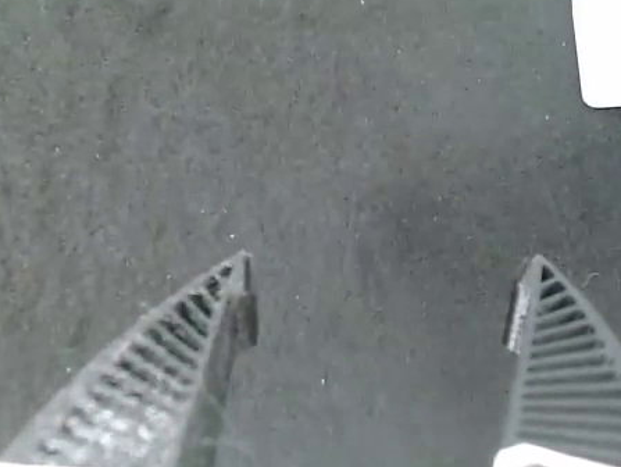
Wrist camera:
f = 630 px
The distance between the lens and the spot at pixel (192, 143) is 19.3 centimetres.
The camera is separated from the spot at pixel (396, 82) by 18.9 centimetres.
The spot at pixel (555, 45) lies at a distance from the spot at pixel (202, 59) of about 10.8 centimetres.
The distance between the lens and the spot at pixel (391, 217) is 18.1 centimetres.
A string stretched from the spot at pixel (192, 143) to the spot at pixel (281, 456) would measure 9.3 centimetres.
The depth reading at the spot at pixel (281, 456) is 17.2 centimetres.
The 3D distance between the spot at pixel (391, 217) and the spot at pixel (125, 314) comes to 8.1 centimetres.
